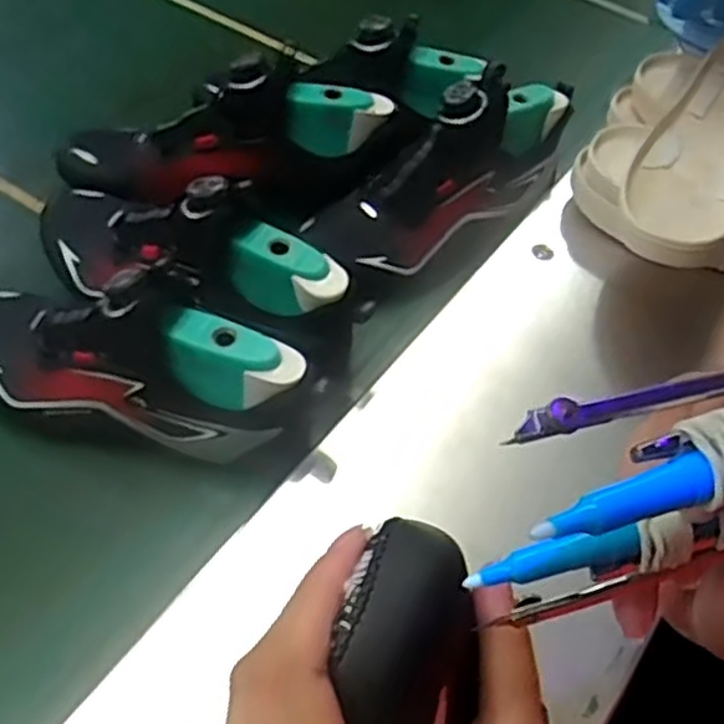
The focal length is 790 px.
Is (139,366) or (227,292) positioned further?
(227,292)

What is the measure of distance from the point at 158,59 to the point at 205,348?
1.527 ft

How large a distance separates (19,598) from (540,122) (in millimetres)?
512

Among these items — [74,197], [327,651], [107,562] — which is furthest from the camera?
[74,197]

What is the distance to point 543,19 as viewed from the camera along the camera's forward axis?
0.994m

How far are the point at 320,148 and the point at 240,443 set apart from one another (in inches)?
10.26

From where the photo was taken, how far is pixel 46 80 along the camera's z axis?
0.804 m

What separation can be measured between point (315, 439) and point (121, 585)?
6.16 inches

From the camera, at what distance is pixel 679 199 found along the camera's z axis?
0.567 metres

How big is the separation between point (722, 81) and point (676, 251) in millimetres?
192

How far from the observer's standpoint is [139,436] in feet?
1.720

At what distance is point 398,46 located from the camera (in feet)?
2.147

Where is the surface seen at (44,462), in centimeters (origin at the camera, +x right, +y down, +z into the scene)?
(-20.0, 6.5, 51.8)

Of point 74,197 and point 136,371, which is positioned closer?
point 136,371

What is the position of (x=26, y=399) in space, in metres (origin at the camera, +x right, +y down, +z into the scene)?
(-0.215, 0.026, 0.532)

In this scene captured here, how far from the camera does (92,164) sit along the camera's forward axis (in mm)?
653

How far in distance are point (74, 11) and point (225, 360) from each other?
1.810 feet

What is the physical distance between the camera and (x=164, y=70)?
82.1 cm

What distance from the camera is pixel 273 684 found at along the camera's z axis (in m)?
0.161

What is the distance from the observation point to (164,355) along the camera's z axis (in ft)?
1.607

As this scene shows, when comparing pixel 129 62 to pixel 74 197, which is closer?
pixel 74 197

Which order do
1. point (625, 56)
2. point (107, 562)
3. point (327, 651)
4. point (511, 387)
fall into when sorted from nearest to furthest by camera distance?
point (327, 651), point (107, 562), point (511, 387), point (625, 56)

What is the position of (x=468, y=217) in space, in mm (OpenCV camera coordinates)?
(86, -114, 637)
